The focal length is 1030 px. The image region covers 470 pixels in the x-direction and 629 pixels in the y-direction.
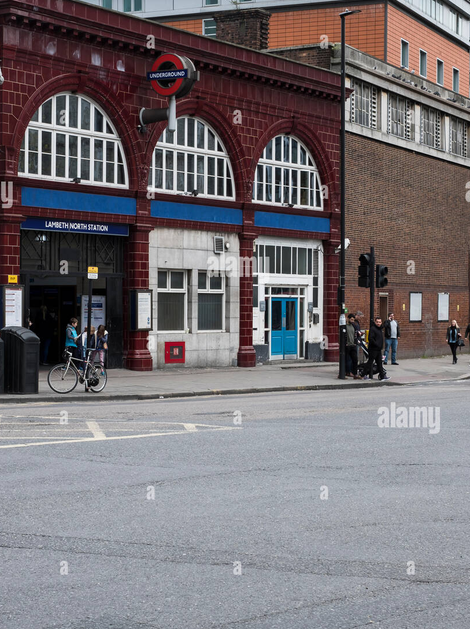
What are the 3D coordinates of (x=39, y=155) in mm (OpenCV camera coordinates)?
(-4904, -3997, 25708)

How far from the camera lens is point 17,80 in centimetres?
2494

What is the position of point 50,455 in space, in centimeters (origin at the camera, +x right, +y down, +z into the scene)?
(-218, 166, 1213)

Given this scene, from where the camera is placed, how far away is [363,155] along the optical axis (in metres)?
37.1

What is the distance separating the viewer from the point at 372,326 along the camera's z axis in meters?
29.0

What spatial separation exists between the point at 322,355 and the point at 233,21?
12.3 meters

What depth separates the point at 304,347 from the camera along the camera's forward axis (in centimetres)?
3505

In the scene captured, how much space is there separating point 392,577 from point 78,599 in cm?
208

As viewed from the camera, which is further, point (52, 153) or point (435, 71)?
point (435, 71)

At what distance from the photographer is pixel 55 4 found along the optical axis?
2559cm

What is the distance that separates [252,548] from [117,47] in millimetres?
22060

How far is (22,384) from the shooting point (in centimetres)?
2120

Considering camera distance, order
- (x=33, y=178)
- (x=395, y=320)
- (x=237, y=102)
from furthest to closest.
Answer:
(x=395, y=320), (x=237, y=102), (x=33, y=178)

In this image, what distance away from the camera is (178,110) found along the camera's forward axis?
29584mm

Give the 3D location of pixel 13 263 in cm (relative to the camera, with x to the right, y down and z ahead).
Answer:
(-534, -122, 2476)

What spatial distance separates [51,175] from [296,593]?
68.6ft

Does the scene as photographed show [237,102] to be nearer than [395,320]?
Yes

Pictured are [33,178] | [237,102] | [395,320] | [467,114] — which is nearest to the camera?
[33,178]

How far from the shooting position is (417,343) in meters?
42.1

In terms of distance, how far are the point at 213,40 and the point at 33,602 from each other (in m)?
26.1

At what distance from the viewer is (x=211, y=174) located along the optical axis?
31238 millimetres

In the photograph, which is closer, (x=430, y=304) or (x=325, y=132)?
(x=325, y=132)

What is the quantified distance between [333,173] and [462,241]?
13007 millimetres
